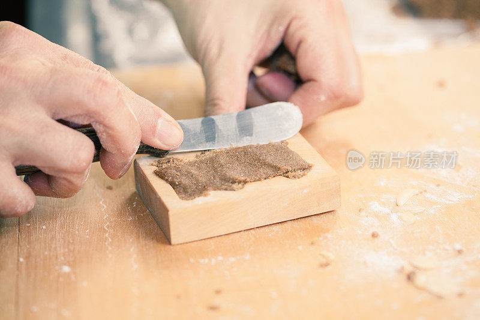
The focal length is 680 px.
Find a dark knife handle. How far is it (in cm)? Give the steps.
Location: (96, 154)
Endpoints: (15, 167), (167, 150)
Span in pixels = sqrt((167 - 15)^2 + (167 - 150)^2) = 153 px
Physical span: about 8.6 cm
Distance from the camera = focal length * physical span / span in pixels = 680 * 8.6 / 153 = 38.2 cm
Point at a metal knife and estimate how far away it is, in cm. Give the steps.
Location: (219, 131)
Endpoints: (15, 167), (300, 116)
Span in pixels = sqrt((300 - 15)^2 + (167 - 116)^2) = 290 px
Physical span: about 18.2 cm
Distance from the camera = focal length * physical span / span in pixels = 680 * 18.2 / 290 = 42.7 cm
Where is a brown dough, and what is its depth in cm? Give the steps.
Location: (230, 169)
Endpoints: (156, 175), (311, 165)
Span in pixels = sqrt((311 - 156)^2 + (175 - 165)^2) = 155 px
Physical span: about 9.0 cm
Distance from the camera = focal length * physical span / span in pixels = 680 * 9.0 / 155 = 39.5 cm
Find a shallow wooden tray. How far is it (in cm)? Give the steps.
Location: (238, 202)
Endpoints: (148, 208), (339, 188)
Span in pixels = sqrt((339 - 148)^2 + (208 - 188)^2) = 192 px
Physical span: about 10.8 cm
Distance from the camera = focal length * physical span / span in pixels = 680 * 10.8 / 192 = 38.3 cm
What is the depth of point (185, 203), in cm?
36.8
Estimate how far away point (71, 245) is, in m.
0.376
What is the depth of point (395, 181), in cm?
42.9
